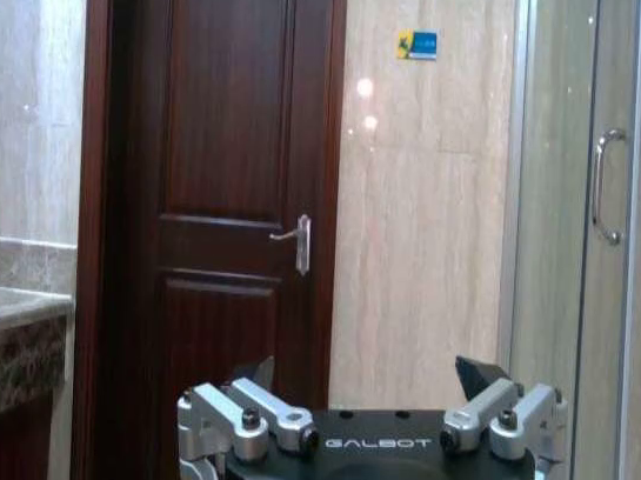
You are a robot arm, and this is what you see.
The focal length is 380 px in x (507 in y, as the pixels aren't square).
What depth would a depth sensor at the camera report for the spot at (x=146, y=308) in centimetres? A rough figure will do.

About 136 cm from the camera.

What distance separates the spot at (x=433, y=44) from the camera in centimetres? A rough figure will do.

That's 116 cm.

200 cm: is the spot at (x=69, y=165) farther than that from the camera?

No.

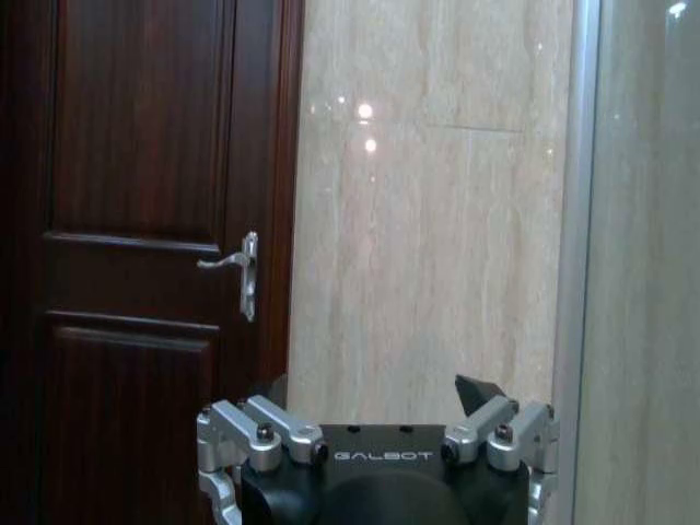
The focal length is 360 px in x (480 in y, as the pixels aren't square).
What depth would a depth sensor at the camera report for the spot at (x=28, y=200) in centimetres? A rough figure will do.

About 85 cm from the camera.

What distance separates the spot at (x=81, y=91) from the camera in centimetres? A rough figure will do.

That's 84 cm.

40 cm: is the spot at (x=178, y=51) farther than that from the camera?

Yes.

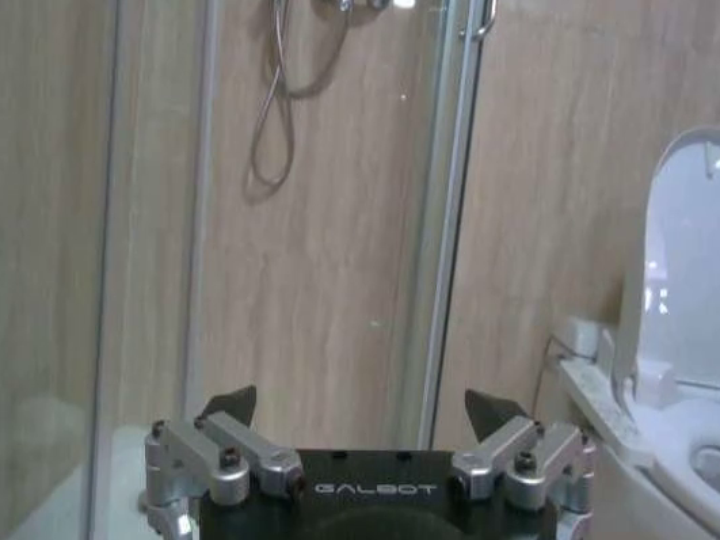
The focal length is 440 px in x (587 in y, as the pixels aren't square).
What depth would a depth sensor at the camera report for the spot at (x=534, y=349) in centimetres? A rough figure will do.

About 134 cm from the camera.

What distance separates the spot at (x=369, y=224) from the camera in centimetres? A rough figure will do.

That's 129 cm.

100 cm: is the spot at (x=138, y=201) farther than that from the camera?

No.

